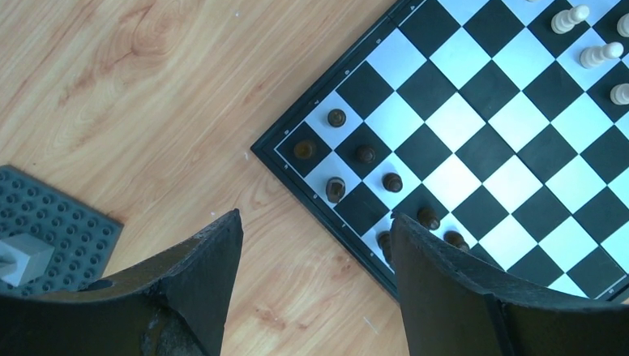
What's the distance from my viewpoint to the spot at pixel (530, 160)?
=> 0.286 metres
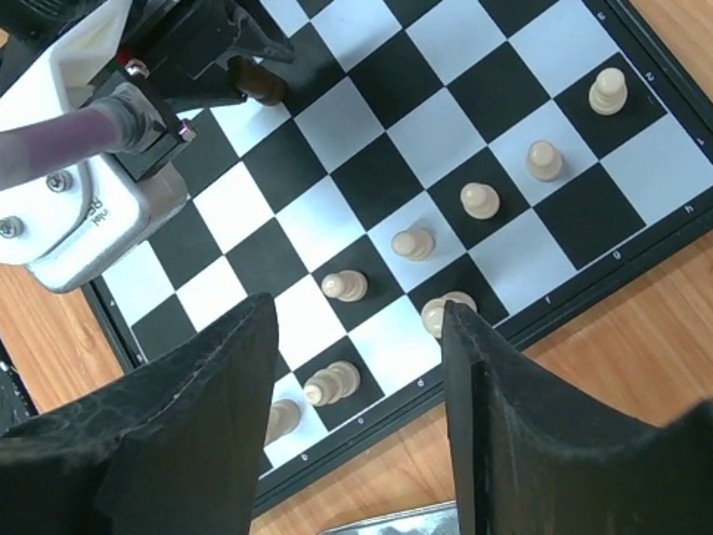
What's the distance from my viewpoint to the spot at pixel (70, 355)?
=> 0.395 metres
